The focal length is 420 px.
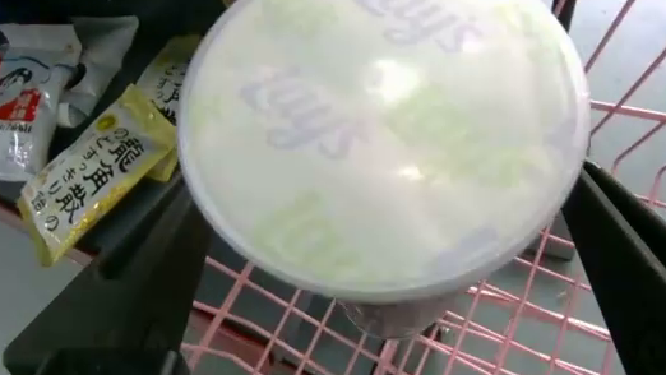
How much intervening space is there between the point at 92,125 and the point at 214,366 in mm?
568

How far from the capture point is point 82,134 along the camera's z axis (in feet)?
1.776

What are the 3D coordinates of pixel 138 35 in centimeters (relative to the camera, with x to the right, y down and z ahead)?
(-27.6, -21.7, 60.3)

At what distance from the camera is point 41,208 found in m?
0.480

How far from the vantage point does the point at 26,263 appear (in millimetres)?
1138

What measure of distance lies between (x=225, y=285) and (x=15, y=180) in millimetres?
332

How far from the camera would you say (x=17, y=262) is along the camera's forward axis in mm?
1155

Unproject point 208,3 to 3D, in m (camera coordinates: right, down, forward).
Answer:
(-0.141, -0.211, 0.479)

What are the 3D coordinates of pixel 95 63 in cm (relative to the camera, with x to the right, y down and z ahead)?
(-31.8, -16.7, 57.2)

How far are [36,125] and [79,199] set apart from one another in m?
0.146

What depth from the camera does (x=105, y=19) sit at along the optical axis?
1.977 feet

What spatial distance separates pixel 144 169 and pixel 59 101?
188 mm

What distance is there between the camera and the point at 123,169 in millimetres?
468

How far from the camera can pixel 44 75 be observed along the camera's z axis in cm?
55.1

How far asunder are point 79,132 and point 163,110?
134 millimetres

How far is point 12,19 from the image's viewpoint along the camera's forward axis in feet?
2.285

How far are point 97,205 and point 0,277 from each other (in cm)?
96.8

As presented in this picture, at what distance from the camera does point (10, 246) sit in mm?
1185
